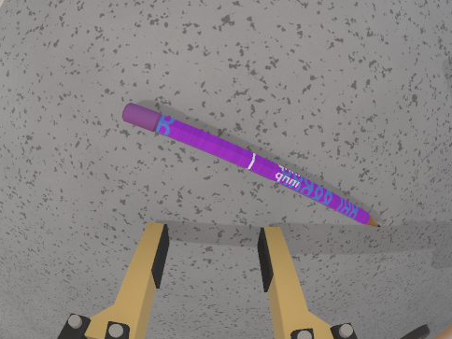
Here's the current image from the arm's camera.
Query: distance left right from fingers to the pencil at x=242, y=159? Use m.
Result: right 0.010 metres
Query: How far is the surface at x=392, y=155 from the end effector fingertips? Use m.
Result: 0.096 metres
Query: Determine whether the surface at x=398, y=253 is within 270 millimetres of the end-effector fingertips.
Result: yes
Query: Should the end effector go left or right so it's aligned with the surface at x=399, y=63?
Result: right
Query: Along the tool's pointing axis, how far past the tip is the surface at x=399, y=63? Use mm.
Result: 5 millimetres
